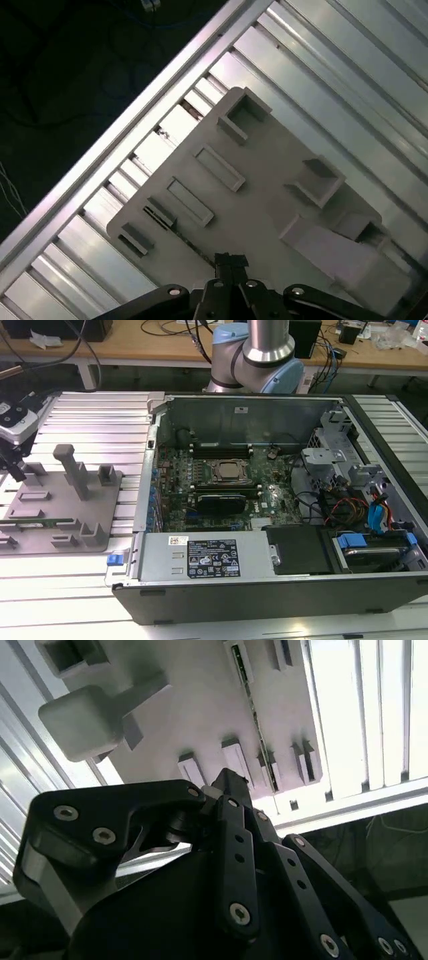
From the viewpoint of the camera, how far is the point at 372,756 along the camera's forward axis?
0.274 meters

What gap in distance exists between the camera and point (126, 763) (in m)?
0.281

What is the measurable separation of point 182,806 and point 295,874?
5.0 cm

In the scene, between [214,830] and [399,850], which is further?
[399,850]

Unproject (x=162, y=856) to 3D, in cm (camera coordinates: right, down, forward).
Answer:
(-6.9, 8.1, 36.2)

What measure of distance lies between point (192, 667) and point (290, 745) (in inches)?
4.64

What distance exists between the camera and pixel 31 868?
0.247ft

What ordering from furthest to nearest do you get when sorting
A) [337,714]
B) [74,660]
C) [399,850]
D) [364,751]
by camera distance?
[399,850], [364,751], [337,714], [74,660]

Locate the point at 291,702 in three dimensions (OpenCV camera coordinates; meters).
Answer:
(0.072, -0.088, 0.242)

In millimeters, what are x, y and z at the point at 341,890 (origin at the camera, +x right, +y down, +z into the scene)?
(48, 35, 99)

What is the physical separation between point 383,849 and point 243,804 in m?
1.506

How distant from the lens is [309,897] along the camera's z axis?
0.080 meters

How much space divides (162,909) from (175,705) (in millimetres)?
216

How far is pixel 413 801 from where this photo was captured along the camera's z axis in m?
0.297

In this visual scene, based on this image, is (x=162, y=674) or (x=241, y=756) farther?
(x=241, y=756)

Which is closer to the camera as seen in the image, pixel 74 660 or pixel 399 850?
pixel 74 660

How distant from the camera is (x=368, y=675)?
0.233 meters

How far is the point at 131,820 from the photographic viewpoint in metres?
0.088

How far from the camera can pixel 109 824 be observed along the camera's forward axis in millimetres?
77

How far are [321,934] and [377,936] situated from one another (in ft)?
0.094

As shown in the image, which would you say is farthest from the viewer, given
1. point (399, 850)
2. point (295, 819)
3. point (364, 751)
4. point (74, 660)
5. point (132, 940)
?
point (399, 850)

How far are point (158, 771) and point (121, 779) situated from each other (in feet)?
0.157

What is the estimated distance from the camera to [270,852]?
100 millimetres
